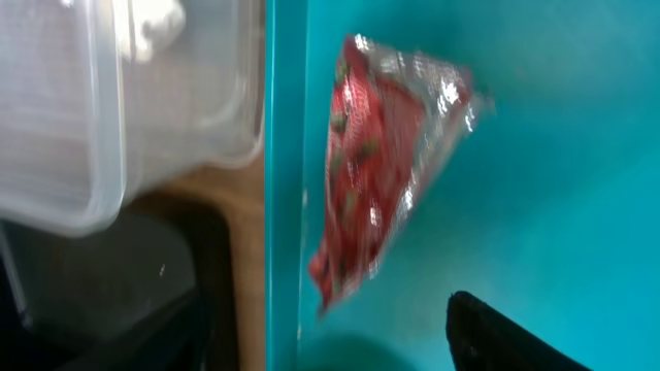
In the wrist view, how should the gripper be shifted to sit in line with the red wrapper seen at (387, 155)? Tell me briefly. About 1.0 inches right and 0.7 inches up.
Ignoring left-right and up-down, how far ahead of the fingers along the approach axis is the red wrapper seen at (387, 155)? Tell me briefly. Still 2.8 inches.
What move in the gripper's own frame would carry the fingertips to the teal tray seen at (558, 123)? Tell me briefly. That's 3.8 inches right, 1.3 inches up and 2.7 inches forward.
